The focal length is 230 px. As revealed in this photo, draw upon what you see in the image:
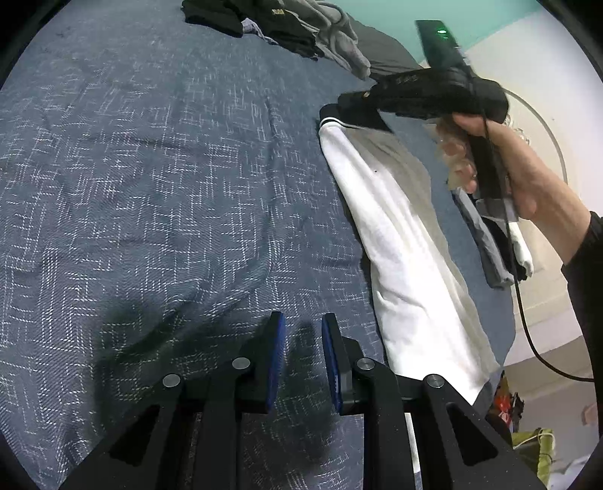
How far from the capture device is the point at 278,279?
0.466 ft

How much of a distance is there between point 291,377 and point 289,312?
0.039 meters

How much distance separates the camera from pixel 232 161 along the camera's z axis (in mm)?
150

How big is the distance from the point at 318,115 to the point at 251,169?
174 mm

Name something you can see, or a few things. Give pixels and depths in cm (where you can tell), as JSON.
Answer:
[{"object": "black band", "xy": [365, 117]}, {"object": "blue bedspread", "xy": [150, 188], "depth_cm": 10.9}]

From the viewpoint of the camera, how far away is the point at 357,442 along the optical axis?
0.371ft

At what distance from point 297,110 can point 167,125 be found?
0.167 m

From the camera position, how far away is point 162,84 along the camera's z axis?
0.432 feet

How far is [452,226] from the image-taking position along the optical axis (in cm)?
43.2

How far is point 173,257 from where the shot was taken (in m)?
0.107

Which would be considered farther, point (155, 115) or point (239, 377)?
point (155, 115)

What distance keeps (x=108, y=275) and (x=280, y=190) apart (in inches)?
5.04

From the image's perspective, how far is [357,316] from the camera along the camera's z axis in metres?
0.171

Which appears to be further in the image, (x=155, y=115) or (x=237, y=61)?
(x=237, y=61)

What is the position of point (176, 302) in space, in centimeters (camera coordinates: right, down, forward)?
(-5.8, 2.4, 9.8)

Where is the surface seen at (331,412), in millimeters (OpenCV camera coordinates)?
(21, 99, 116)

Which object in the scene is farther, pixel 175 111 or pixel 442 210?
pixel 442 210

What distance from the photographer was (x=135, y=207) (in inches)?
3.95
